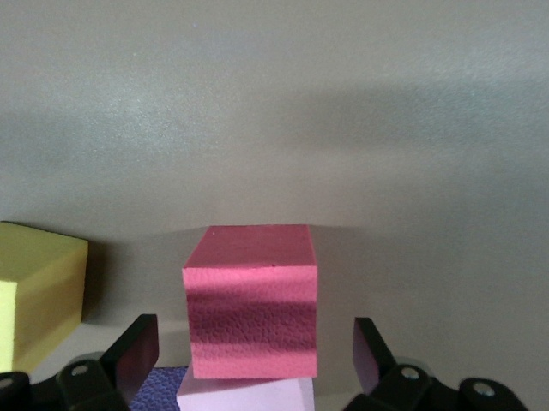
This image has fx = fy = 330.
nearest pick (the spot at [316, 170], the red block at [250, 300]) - The red block at [250, 300]
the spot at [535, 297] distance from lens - 0.209 m
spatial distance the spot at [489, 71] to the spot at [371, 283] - 0.137 m
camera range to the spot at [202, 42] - 0.178 m
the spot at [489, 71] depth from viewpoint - 0.176 m
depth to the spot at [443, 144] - 0.187 m
